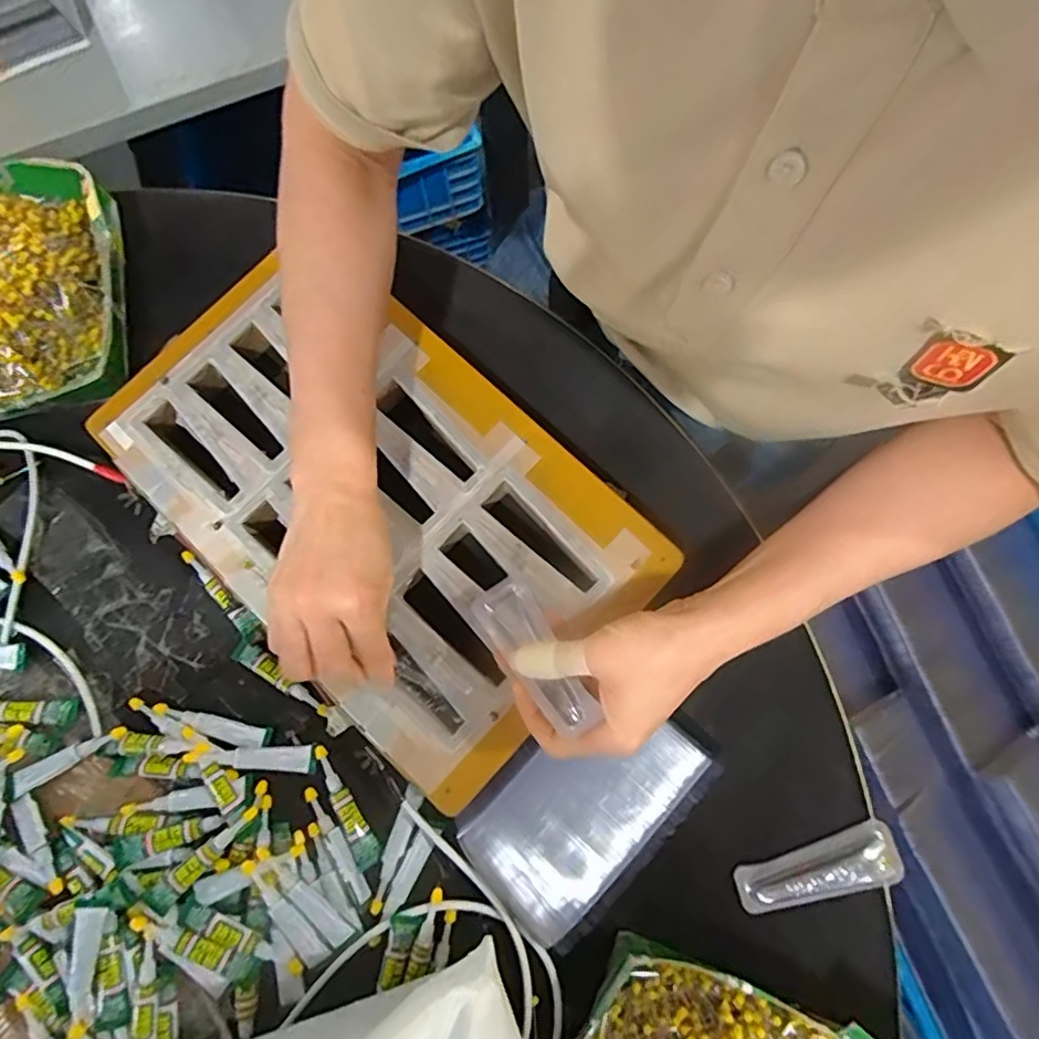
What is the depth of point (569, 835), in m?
0.388
